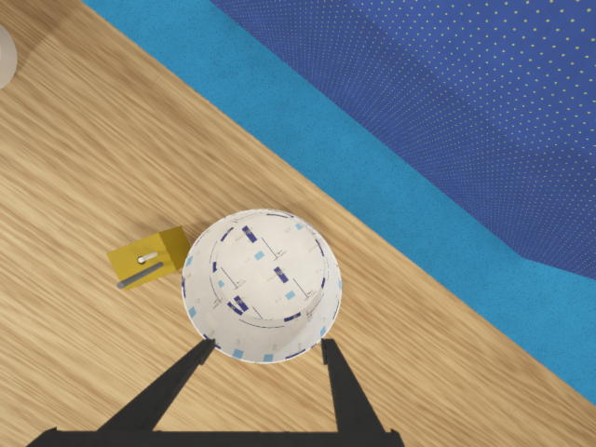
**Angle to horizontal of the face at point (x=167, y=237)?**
90°

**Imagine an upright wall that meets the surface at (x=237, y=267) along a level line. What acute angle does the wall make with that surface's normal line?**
0°

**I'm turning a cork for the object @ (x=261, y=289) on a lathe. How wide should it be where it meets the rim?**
170 mm

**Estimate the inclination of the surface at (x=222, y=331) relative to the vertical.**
5°

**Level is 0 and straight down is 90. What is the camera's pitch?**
82°

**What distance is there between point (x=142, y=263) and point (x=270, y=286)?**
159 mm

